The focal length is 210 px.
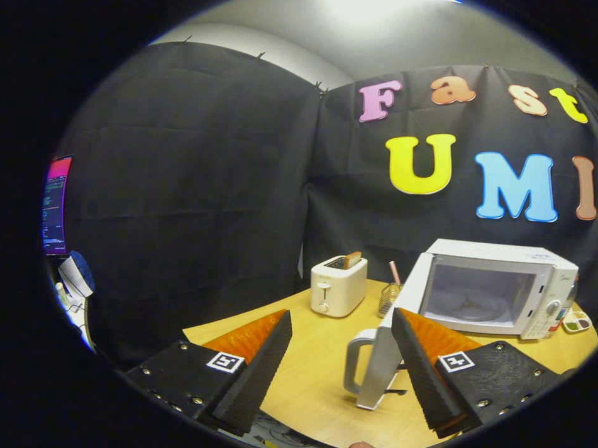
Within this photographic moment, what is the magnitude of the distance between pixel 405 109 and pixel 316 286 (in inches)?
39.41

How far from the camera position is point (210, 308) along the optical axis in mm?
786

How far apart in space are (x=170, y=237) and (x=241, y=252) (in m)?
0.335

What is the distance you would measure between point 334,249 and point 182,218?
73.0 cm

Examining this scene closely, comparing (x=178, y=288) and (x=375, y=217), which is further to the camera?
(x=375, y=217)

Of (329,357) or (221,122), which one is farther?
(221,122)

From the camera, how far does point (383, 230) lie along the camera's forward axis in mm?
853

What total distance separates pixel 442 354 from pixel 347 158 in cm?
105.8

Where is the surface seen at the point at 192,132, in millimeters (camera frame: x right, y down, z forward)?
(-461, -420, 686)

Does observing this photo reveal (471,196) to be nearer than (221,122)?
Yes

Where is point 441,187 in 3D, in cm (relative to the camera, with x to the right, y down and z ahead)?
(55.7, -17.8, 66.6)

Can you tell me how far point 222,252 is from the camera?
0.835 m

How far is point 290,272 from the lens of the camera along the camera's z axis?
3.564 feet

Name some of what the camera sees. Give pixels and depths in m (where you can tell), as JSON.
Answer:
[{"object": "small glass", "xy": [388, 299]}, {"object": "turntable", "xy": [471, 308]}, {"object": "counter", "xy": [314, 374], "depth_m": 0.304}, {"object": "striped straw", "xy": [395, 273]}, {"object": "microwave", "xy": [527, 293]}, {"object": "lit screen", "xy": [56, 205]}]

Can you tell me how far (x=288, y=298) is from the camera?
69.8 centimetres

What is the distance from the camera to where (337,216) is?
102.4 cm

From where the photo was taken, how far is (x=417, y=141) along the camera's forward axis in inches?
28.97

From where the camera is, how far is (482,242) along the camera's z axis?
21.15 inches
